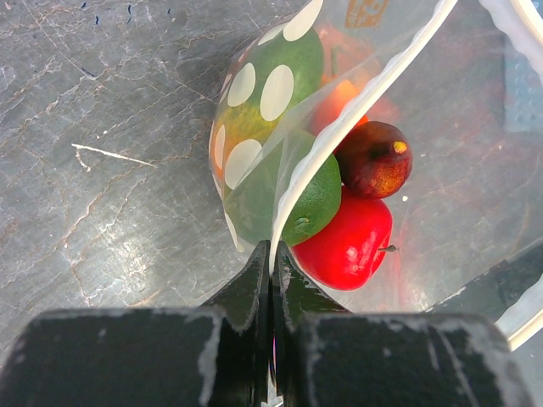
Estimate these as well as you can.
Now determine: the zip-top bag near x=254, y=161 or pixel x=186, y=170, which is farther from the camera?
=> pixel x=186, y=170
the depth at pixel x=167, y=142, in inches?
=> 11.7 in
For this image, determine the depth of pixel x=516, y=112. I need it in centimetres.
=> 42.2 cm
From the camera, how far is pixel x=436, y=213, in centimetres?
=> 40.3 cm
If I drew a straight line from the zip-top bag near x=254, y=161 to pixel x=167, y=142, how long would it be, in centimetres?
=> 16.4 cm
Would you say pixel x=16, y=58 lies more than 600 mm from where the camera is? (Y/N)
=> N
